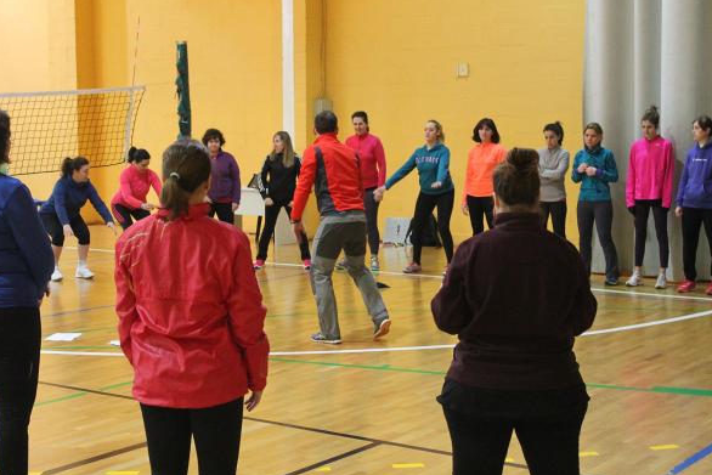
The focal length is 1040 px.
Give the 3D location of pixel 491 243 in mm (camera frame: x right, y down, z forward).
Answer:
(423, 19, 3255)

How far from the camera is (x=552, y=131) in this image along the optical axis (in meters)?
11.7

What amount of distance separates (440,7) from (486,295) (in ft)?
41.4

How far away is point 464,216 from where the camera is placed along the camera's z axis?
49.8 feet

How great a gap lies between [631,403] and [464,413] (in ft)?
10.7

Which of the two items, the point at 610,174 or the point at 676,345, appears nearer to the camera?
the point at 676,345

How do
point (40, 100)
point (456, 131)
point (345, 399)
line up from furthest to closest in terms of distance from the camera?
point (40, 100) > point (456, 131) > point (345, 399)

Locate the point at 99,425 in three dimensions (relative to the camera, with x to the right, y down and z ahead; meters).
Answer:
(-1.45, 1.06, 5.87)

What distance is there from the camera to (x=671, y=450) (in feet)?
17.2

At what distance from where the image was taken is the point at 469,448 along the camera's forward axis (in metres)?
3.23

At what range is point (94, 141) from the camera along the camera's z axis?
19917mm

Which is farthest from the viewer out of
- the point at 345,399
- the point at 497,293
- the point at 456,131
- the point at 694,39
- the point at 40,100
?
the point at 40,100

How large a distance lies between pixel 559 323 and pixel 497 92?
11913mm

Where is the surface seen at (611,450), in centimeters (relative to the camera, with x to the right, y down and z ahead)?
(129, 107, 524)

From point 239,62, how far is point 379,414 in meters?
12.5

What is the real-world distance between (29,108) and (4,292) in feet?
53.0

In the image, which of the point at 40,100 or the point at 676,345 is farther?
the point at 40,100

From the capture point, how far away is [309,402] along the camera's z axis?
6.37 meters

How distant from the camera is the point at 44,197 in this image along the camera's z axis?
800 inches

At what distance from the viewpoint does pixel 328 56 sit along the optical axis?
54.5ft

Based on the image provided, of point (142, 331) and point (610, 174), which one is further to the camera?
point (610, 174)

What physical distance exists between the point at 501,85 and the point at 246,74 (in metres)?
4.86

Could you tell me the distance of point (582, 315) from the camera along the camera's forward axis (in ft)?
10.9
